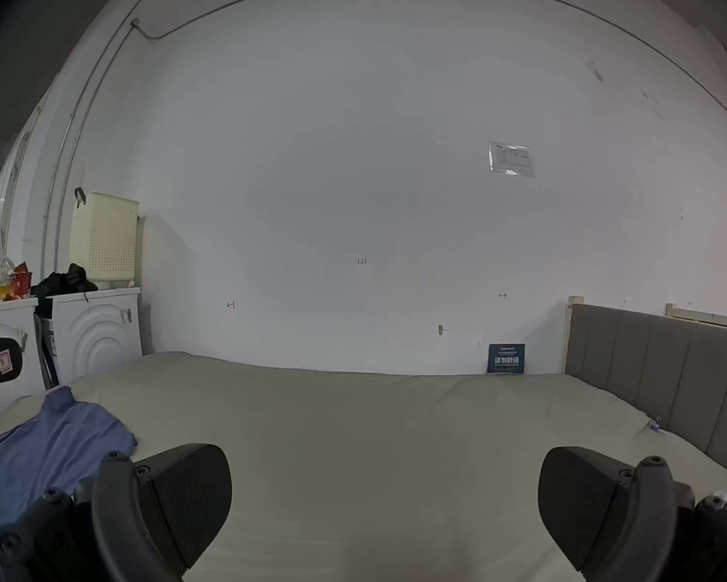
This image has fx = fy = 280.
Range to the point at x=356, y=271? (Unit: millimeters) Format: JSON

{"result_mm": 1169}

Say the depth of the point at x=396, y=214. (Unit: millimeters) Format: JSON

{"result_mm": 1142}

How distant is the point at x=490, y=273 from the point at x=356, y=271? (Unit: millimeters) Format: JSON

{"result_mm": 575}

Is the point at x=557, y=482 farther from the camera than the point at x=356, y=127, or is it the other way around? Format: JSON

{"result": "point at x=356, y=127"}

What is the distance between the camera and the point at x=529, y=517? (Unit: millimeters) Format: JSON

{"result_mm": 282}

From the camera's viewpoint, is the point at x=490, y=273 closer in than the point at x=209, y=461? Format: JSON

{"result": false}

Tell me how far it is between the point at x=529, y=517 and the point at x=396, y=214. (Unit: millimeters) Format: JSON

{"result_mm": 1103}

